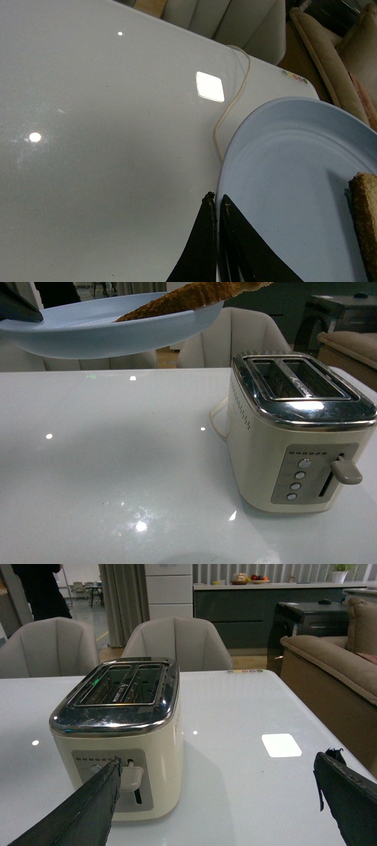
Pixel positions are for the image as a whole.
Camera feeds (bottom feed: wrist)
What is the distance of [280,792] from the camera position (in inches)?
15.85

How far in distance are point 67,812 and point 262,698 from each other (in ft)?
2.23

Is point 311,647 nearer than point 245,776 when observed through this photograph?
No

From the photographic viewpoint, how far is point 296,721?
23.26 inches

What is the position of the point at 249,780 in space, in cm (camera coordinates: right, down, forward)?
(11.0, 13.4, 42.7)

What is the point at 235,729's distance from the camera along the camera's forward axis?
1.842ft

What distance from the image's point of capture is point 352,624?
1490mm

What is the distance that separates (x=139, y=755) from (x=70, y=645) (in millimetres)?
913

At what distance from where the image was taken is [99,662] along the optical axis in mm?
975

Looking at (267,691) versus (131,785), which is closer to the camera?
(131,785)

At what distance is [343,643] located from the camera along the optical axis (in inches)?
61.54

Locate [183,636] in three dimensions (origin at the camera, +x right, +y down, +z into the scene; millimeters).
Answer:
(-25, -310, 1019)

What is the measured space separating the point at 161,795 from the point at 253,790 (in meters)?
0.18

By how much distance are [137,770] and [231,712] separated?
1.345 feet

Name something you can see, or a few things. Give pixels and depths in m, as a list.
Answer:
- brown sofa (336,676): 1.152 m
- toaster (118,740): 0.249 m

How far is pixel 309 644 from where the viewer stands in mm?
1422

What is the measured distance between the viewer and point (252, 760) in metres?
0.47

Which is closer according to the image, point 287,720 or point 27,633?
point 287,720
